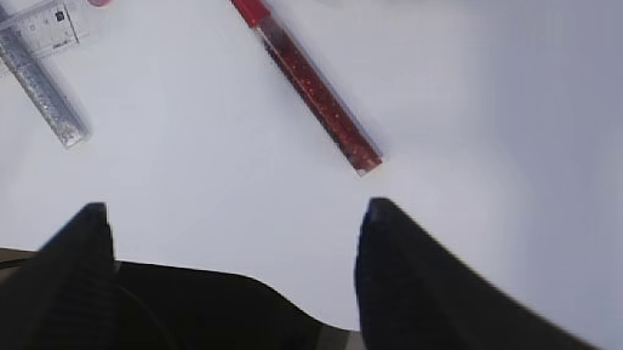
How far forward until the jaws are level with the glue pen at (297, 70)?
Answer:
0.190 meters.
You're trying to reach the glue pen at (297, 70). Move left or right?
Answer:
Right.
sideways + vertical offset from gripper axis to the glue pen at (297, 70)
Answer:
0.038 meters to the right, 0.047 meters down.
